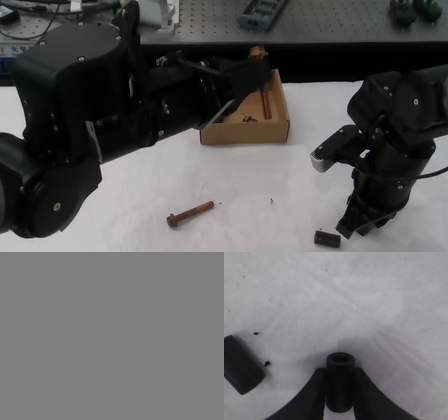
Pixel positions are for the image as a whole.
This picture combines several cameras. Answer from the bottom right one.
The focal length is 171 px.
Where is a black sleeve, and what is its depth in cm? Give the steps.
Position in the image: (340, 383)
Opposite edges: (340, 352), (340, 412)
Size in the image = 412 − 352 = 60 px
Actual size ≈ 3.6 cm
Depth = focal length × actual size ÷ size in the image = 171 × 3.6 ÷ 60 = 10.3 cm
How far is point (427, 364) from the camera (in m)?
0.117
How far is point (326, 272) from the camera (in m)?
0.096
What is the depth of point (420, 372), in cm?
11.9
